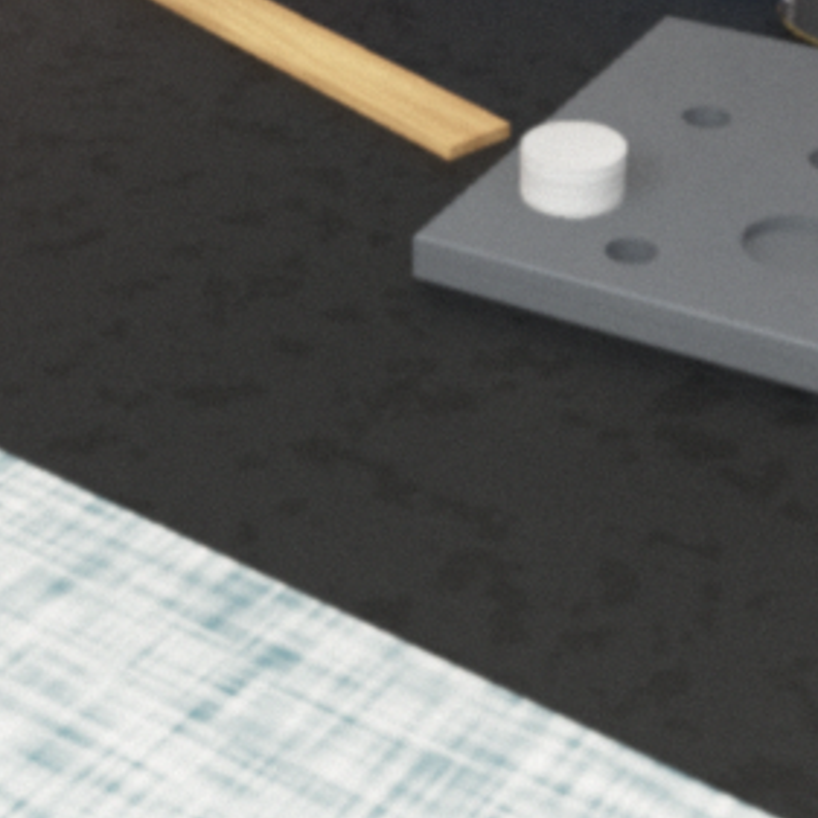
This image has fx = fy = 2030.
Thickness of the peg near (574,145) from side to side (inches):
0.8 inches
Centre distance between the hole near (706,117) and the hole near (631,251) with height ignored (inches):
2.5 inches
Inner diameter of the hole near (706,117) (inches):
0.4 inches
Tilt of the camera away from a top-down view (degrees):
56 deg
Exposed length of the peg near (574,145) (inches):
0.4 inches
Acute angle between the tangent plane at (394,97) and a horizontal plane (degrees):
1 deg
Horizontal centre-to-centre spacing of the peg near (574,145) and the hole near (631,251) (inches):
1.0 inches
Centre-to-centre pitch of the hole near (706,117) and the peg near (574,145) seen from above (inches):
1.8 inches
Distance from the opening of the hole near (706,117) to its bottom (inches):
0.2 inches
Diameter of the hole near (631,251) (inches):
0.4 inches
